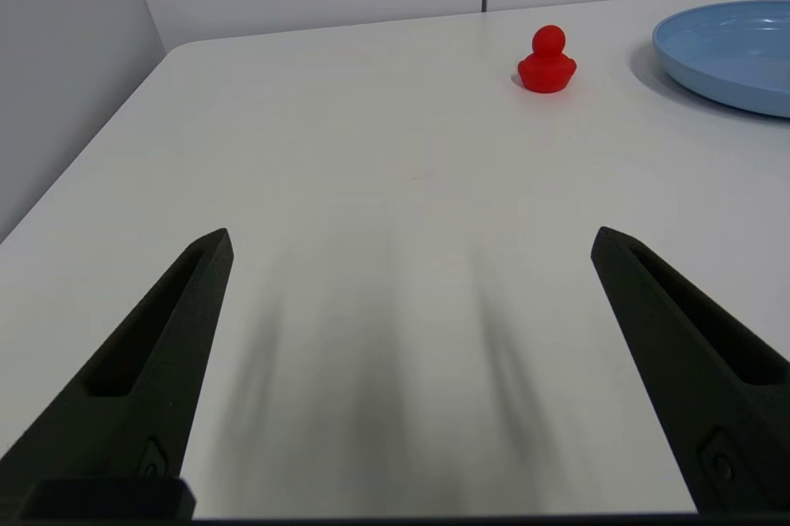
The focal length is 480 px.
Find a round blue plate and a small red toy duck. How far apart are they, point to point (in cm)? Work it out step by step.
Round blue plate: pixel (756, 53), depth ≈ 40.3 cm
Small red toy duck: pixel (545, 70), depth ≈ 37.8 cm
Gap in the image plane ≈ 19.0 cm
Depth gap = 40.3 - 37.8 = 2.5 cm
Total distance = √(gap in the image plane² + depth gap²) = √(19.0² + 2.5²) = 19.2 cm
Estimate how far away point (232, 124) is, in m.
0.41
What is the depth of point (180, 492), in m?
0.06
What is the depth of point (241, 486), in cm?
17.9
